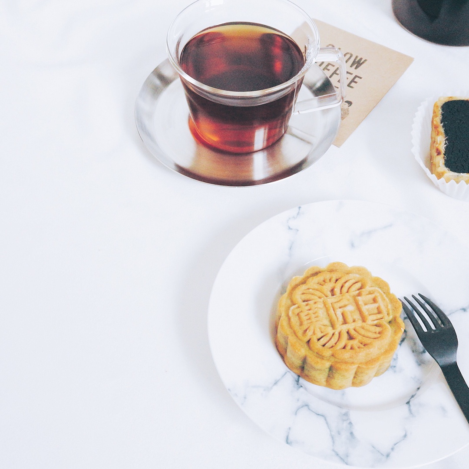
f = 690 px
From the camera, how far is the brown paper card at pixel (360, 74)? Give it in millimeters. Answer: 491 mm
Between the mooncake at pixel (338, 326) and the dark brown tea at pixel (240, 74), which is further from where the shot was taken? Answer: The dark brown tea
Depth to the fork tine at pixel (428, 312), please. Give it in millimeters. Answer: 384 mm
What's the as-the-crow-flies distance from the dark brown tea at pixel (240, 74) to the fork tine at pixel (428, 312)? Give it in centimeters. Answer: 18.5 cm
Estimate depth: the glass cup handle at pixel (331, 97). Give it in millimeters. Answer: 449 mm
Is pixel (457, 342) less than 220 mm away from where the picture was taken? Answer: No
